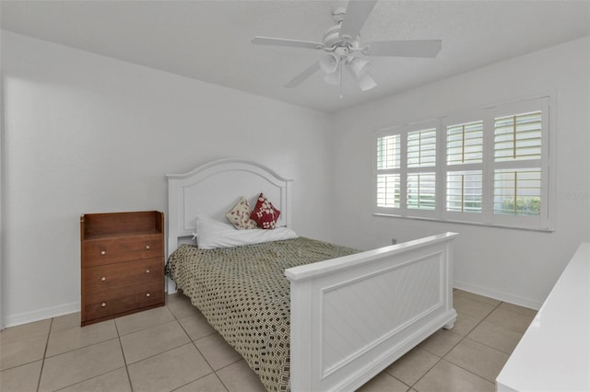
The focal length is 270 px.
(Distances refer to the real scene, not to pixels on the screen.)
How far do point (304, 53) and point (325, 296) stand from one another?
2202mm

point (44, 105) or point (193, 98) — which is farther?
point (193, 98)

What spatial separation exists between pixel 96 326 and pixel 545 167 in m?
4.23

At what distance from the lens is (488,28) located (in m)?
2.18

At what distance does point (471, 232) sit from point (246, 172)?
2.76m

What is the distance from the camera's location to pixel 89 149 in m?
2.64

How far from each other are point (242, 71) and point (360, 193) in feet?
7.92

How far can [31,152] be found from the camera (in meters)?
2.38

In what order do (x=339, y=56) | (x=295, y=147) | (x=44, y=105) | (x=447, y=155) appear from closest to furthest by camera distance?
(x=339, y=56) → (x=44, y=105) → (x=447, y=155) → (x=295, y=147)

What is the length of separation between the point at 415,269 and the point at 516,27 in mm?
2097

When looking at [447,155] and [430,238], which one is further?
[447,155]

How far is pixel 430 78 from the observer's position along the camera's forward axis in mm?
3180

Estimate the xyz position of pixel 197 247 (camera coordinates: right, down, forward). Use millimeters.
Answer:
(-1054, 555, 2957)

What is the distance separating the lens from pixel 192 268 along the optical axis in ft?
8.01

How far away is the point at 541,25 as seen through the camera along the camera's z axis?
216cm

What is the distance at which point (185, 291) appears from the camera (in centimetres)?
249

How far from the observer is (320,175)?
4590 mm

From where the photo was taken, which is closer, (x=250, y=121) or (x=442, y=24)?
(x=442, y=24)

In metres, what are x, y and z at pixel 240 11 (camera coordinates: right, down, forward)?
(-0.40, -1.35, 1.99)

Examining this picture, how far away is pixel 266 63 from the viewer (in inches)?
111

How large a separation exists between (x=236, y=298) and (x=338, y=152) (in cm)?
334

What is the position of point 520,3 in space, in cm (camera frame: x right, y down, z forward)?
(156, -134, 189)

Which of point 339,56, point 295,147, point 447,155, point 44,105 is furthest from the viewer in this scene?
point 295,147
